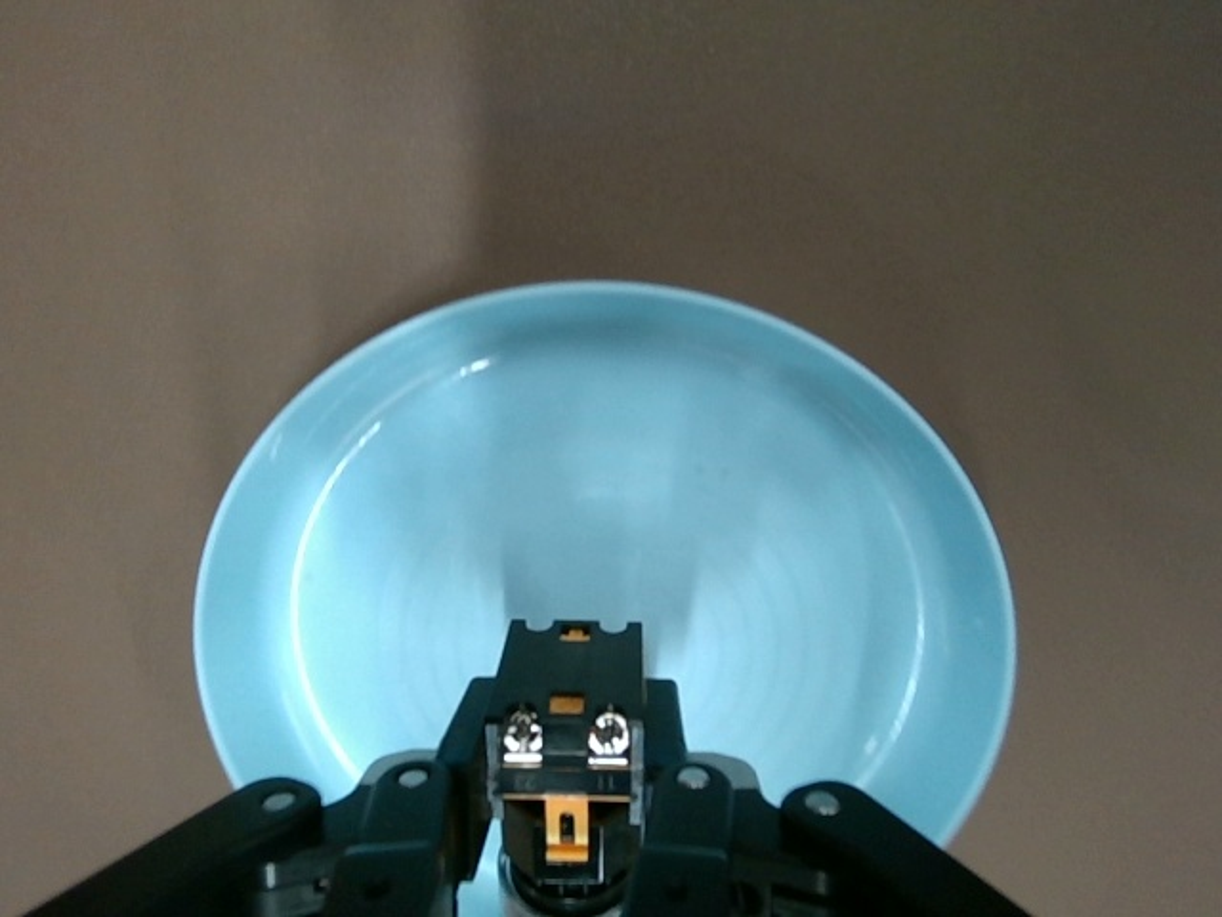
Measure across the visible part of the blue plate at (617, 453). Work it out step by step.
True size ≈ 16.9 cm
Edges: (215, 523), (1004, 577)
Size in pixels = √((1004 - 215)² + (577 - 523)²) = 791 px
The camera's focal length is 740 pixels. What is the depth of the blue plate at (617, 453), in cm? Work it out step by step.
Distance from the camera = focal length × true size / size in pixels = 740 × 16.9 / 791 = 15.8 cm
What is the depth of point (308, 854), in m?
0.106
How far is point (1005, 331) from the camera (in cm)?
15.8
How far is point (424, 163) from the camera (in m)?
0.151
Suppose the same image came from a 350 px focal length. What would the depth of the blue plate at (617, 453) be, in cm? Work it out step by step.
Distance from the camera = focal length × true size / size in pixels = 350 × 16.9 / 791 = 7.5 cm
